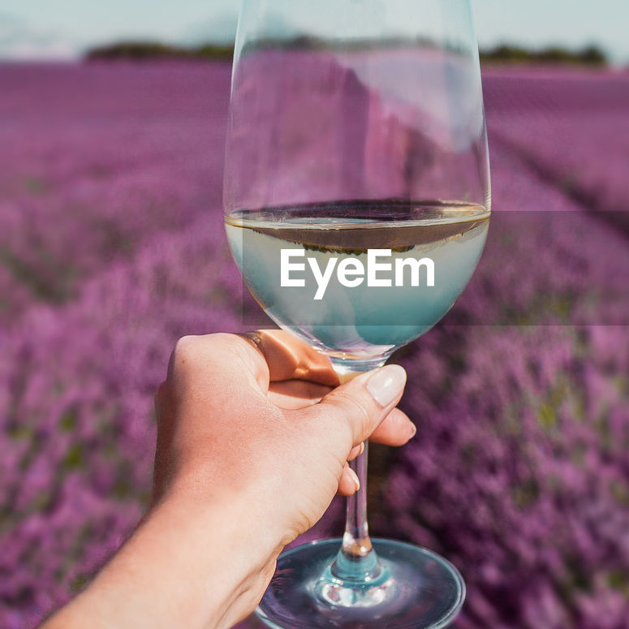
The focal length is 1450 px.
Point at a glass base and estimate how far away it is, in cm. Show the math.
Location: (359, 602)
Edge pixels: (263, 598), (465, 592)
Size in pixels = sqrt((465 - 263)^2 + (598 - 592)^2) = 202 px
Physical size ≈ 7.2 cm
Depth = focal length * physical size / size in pixels = 1450 * 7.2 / 202 = 51.7 cm
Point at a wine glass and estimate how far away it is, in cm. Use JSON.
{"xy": [359, 235], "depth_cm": 45.5}
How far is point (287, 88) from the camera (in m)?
0.462
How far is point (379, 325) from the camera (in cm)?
45.7
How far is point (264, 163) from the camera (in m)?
0.466
